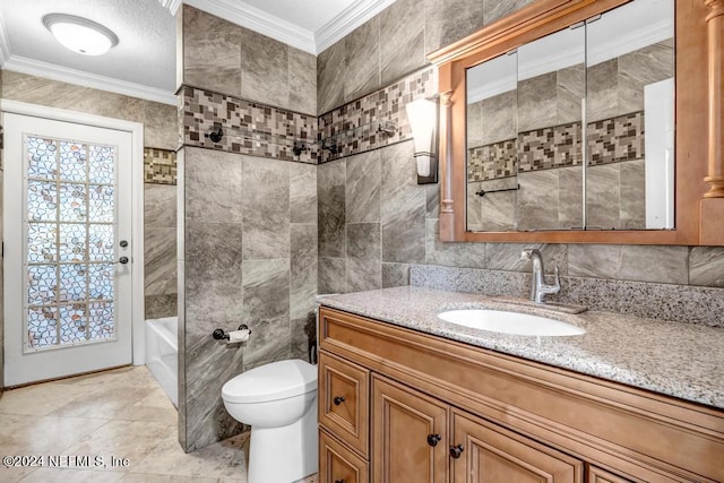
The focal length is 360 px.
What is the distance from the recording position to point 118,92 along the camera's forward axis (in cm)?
313

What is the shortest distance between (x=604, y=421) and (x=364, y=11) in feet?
7.28

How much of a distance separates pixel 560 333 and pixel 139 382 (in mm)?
3073

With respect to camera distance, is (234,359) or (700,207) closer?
(700,207)

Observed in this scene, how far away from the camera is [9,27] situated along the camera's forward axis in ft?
7.56

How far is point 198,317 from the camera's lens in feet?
6.49

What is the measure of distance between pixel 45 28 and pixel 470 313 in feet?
10.3

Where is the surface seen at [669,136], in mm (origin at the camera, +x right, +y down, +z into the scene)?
(918, -314, 1067)

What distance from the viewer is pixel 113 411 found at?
2389 millimetres

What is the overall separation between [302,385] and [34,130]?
2959 mm

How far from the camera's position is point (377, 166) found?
203 cm

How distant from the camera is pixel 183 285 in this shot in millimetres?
1942

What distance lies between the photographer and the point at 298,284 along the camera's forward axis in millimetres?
2400

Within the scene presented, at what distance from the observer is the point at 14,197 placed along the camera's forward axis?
271 cm

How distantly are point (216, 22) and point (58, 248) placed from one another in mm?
2250

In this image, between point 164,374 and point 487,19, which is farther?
point 164,374

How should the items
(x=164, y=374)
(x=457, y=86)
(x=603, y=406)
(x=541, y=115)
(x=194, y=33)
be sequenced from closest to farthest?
(x=603, y=406), (x=541, y=115), (x=457, y=86), (x=194, y=33), (x=164, y=374)

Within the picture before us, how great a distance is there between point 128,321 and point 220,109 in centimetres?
225

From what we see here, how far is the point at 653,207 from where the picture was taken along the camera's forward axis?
1.10m

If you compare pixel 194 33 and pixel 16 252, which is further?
pixel 16 252

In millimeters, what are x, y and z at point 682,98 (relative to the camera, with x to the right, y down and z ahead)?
(930, -413, 1036)

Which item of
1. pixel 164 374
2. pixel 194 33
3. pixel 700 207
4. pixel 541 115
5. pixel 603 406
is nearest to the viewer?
pixel 603 406

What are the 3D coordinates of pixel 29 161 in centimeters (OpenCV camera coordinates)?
(-258, -62, 278)
